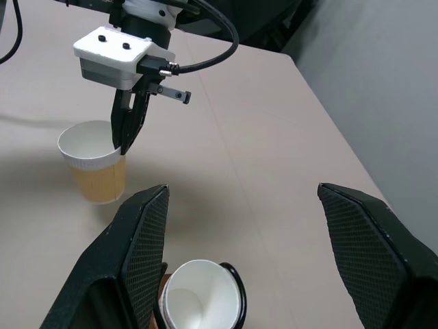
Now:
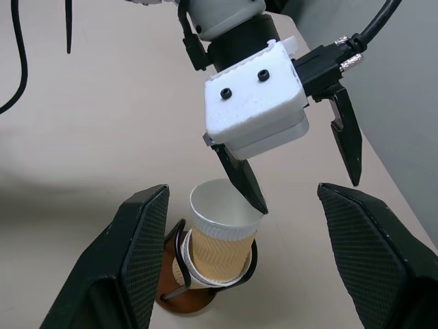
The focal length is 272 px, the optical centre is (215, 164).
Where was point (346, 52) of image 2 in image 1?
moved
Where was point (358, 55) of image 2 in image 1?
moved
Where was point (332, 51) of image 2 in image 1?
moved
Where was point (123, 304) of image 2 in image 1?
on the gripper
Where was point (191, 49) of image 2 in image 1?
moved
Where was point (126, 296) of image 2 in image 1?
on the gripper
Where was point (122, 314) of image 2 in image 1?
on the gripper
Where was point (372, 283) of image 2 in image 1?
on the gripper
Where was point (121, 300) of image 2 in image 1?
on the gripper
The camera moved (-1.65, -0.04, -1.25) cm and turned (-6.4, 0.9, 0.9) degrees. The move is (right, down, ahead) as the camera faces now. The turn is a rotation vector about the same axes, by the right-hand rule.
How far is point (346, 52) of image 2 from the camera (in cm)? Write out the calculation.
Match in image 1: it moved, so can't triangulate
Depth ≈ 14.6 cm
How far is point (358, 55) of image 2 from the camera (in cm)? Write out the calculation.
Match in image 1: it moved, so can't triangulate
Depth ≈ 14.7 cm
